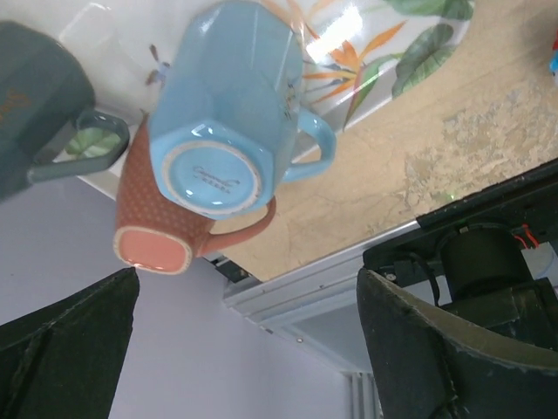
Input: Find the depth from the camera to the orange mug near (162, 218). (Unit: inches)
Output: 8.9 inches
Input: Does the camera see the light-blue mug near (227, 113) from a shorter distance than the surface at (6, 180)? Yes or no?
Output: yes
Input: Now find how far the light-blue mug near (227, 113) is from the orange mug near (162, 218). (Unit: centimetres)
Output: 9.4 centimetres
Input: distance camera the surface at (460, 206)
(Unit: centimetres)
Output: 33.0 centimetres
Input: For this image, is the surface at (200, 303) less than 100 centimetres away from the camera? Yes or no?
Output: yes
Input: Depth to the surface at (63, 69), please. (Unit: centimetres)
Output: 24.1 centimetres
